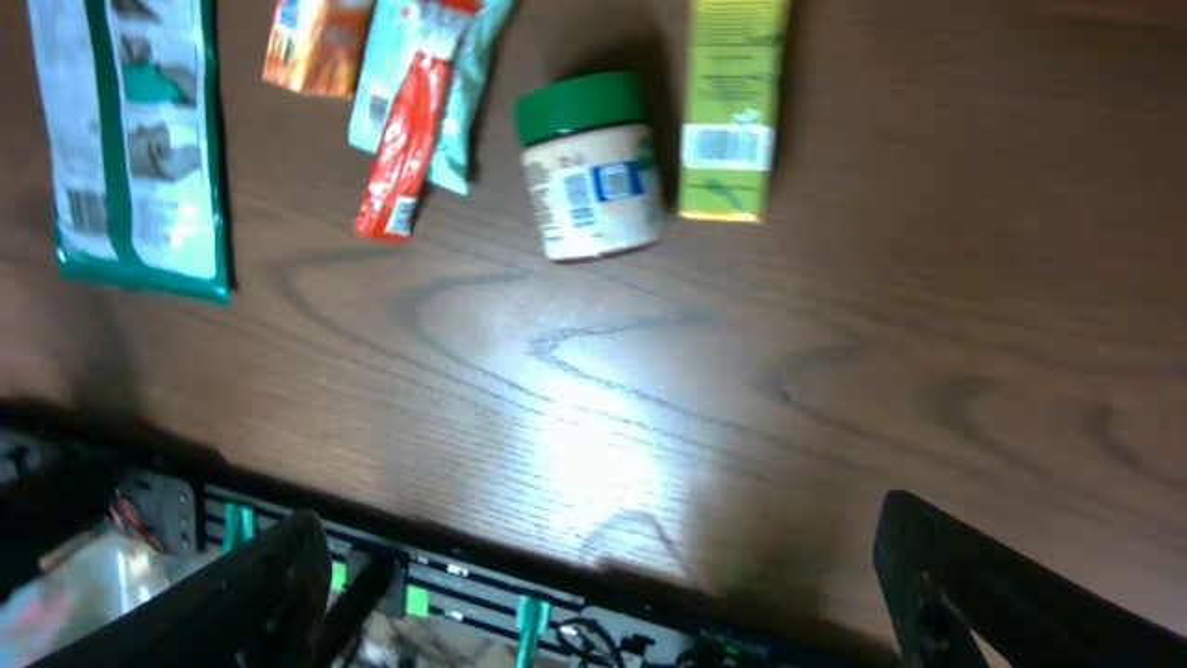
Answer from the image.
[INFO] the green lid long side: 6.1 centimetres
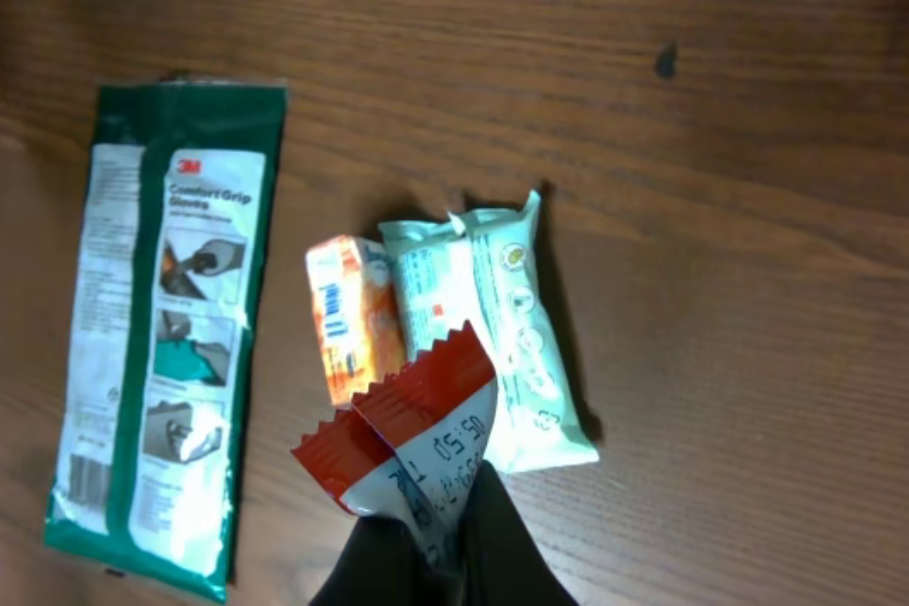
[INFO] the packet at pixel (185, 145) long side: 29.9 centimetres
